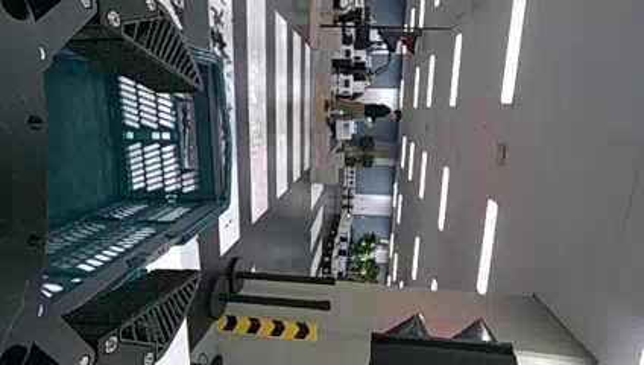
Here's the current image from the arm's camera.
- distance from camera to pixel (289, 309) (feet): 8.7
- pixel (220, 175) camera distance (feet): 1.4
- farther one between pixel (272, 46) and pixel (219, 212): pixel (272, 46)
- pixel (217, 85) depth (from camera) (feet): 1.4
